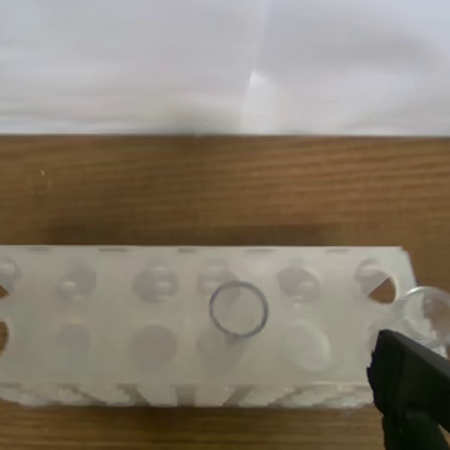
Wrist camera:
For alignment with the test tube near 238,310, the direction of travel is right.
Distance from the fingertips to the rack near 106,340: 7 cm.
Measured from the camera, the test tube near 238,310 is 16 cm away.
